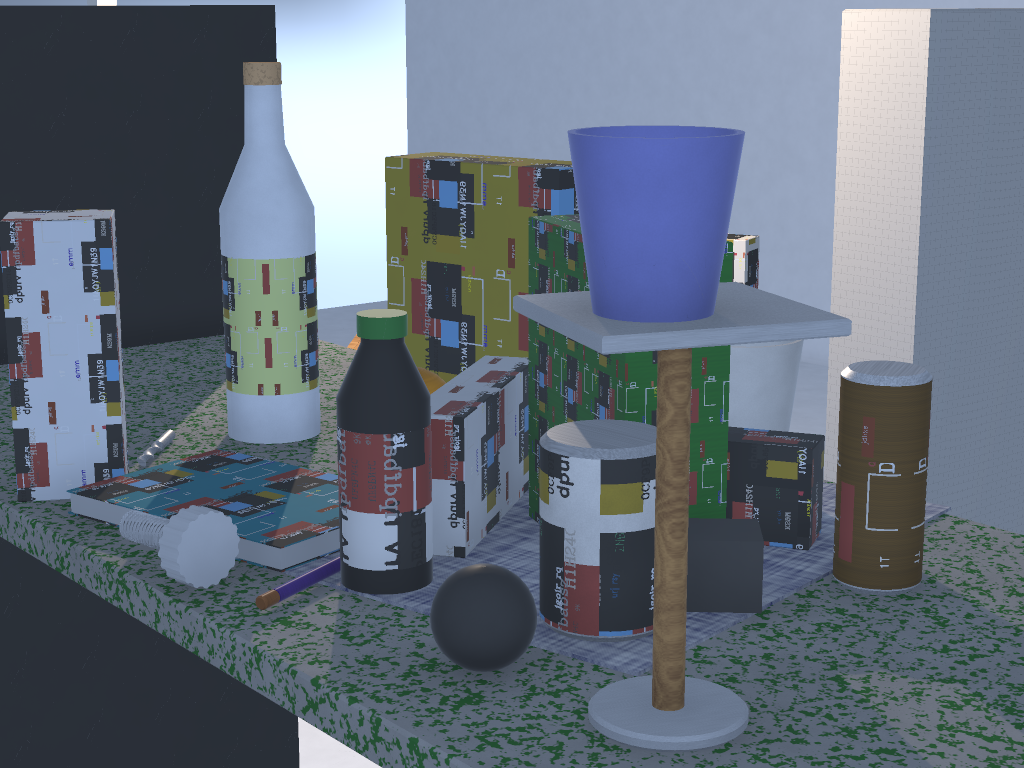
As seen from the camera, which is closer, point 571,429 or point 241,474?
point 571,429

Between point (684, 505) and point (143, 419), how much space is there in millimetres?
753

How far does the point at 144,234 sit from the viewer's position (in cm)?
173.8

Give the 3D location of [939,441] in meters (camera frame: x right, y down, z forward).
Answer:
(0.683, 0.092, 2.701)

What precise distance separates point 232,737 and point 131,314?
0.506 m

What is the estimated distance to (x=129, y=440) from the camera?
4.510 feet

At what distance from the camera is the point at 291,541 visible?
1054 millimetres

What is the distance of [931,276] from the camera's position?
2.616 meters

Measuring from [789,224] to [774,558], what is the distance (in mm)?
4450

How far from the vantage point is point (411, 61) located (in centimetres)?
670.2

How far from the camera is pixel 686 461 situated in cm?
80.1

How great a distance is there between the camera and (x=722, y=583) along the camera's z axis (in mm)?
971

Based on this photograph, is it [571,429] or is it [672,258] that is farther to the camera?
[571,429]

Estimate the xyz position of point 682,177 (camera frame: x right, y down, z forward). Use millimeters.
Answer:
(73, -89, 727)

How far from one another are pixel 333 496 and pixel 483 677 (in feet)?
0.963

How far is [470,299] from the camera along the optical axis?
134.0 cm

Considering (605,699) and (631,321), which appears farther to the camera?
(605,699)

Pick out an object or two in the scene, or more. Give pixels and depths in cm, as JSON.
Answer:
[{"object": "bottle", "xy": [384, 462], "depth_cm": 98.9}, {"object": "cup", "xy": [654, 217], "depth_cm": 73.3}]
